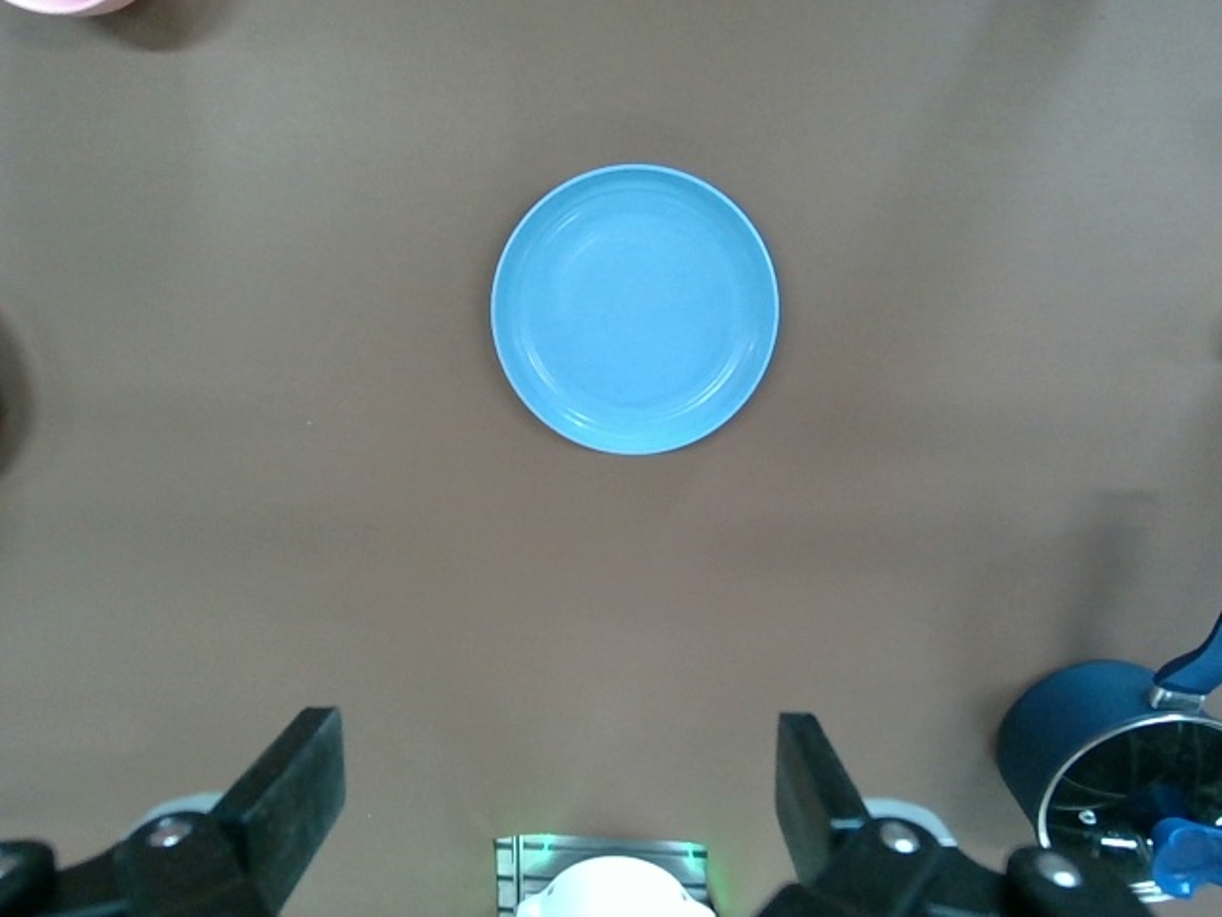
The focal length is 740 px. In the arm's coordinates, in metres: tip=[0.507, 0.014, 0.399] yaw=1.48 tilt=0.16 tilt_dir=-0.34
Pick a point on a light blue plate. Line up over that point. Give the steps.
Light blue plate: at (636, 312)
Spot straight below the gripper: (617, 395)
Gap right in the picture ≈ 0.016 m
Gap up in the picture ≈ 0.061 m
Picture right, in the arm's axes = (cos(yaw), sin(yaw)) = (cos(1.48), sin(1.48)) = (0.091, 0.996)
Picture up, in the arm's axes = (-sin(yaw), cos(yaw)) = (-0.996, 0.091)
Move = gap right · picture right + gap up · picture up = 0.016 · (0.091, 0.996) + 0.061 · (-0.996, 0.091) = (-0.059, 0.021) m
New position = tip + move = (0.507, 0.014) + (-0.059, 0.021) = (0.448, 0.035) m
Distance to move = √((-0.059)² + 0.021²) = 0.063 m
Already lined up (within 0.02 m)? 0.063 ≥ 0.02, so no
